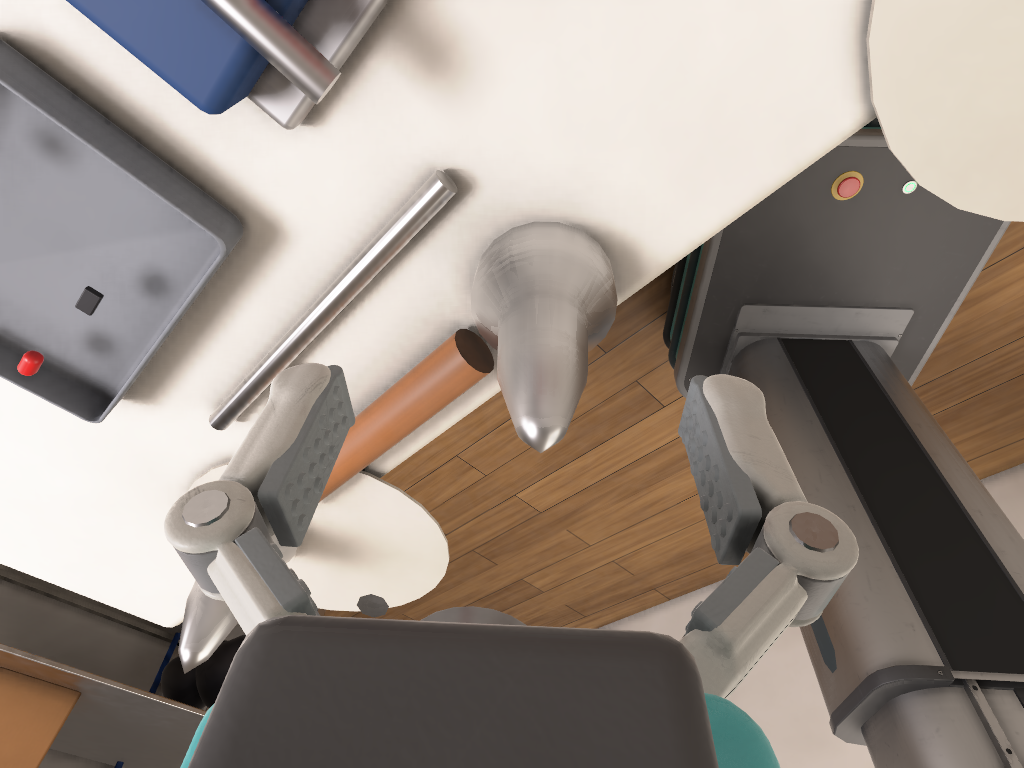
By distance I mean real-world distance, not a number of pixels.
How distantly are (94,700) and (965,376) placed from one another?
269.5 centimetres

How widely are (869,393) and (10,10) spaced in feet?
3.670

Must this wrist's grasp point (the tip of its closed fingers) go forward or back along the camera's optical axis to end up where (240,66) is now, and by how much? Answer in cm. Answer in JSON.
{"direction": "forward", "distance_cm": 13.1}

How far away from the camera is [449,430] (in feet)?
5.638

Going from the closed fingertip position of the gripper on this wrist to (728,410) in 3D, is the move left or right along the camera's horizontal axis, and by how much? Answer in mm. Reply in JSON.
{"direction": "right", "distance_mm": 39}

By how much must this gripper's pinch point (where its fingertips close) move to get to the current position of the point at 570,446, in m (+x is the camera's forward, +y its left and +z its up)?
(1.617, -0.178, -0.188)

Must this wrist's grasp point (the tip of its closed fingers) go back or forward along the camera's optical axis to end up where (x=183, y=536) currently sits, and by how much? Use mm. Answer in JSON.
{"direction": "back", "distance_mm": 36}

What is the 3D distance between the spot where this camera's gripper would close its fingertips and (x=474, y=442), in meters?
1.641

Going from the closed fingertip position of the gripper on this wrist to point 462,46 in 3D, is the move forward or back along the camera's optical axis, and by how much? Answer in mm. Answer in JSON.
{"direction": "forward", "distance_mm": 161}

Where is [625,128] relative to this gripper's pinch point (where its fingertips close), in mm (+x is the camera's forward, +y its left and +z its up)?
(182, -60, 138)

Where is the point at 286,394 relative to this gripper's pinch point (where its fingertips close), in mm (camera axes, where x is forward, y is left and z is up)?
(-12, 43, 0)

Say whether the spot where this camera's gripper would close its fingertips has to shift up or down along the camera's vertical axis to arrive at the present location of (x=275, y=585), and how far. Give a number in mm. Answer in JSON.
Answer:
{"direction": "down", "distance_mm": 25}

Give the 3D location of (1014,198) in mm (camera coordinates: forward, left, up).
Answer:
(307, -271, 100)

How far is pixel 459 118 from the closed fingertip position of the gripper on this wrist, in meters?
0.235

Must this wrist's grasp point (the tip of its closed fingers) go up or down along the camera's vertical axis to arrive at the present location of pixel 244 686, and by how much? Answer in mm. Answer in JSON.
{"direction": "down", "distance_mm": 17}

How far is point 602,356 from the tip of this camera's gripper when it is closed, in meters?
1.408

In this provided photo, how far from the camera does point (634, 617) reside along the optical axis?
7.762 feet

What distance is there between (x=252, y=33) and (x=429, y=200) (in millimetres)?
112

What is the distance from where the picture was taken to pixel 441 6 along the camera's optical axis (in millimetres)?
271

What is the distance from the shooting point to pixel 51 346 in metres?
0.419
